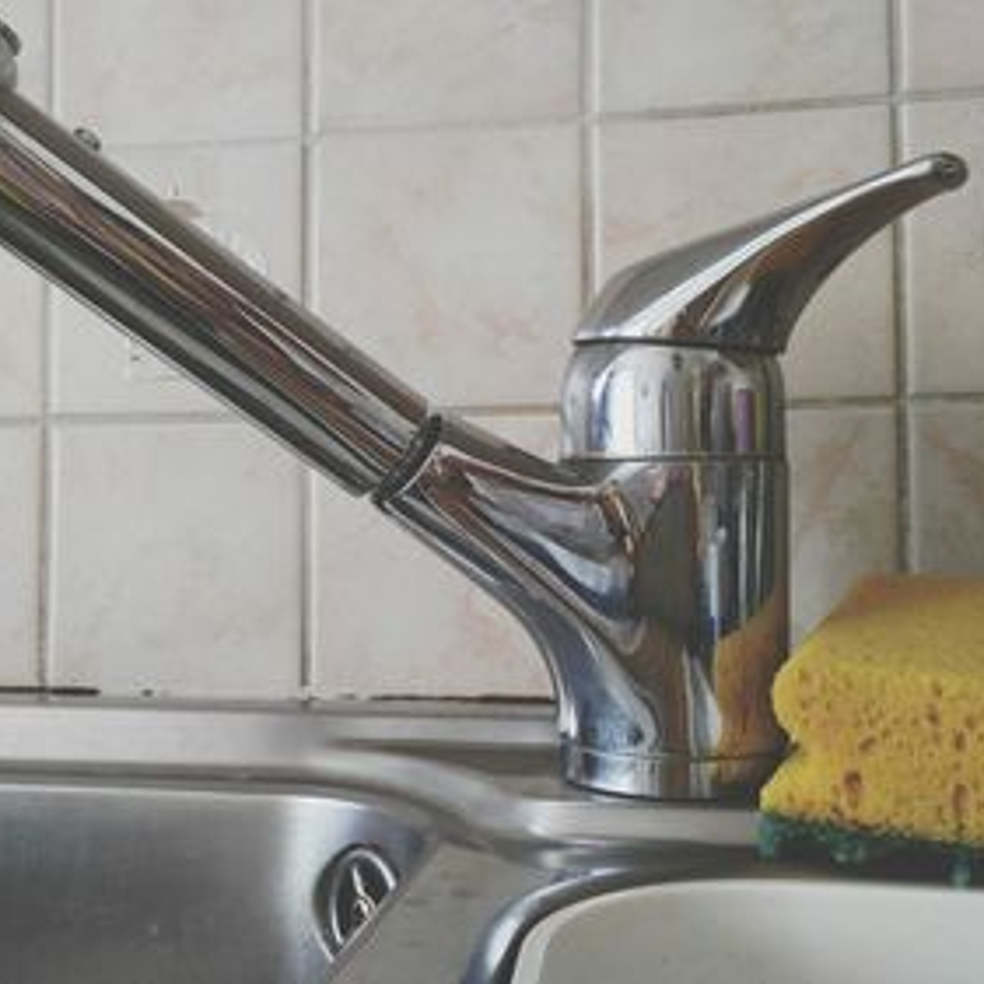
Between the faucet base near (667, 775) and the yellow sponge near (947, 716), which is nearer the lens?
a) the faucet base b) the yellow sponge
b
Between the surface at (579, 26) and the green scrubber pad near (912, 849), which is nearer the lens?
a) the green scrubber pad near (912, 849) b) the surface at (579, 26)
a
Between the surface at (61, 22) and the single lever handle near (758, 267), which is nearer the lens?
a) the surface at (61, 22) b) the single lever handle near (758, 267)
b
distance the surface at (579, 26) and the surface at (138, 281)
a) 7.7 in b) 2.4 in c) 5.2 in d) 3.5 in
a
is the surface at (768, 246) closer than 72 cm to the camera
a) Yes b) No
a
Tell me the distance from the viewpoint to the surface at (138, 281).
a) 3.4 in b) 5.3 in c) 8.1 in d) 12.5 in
d
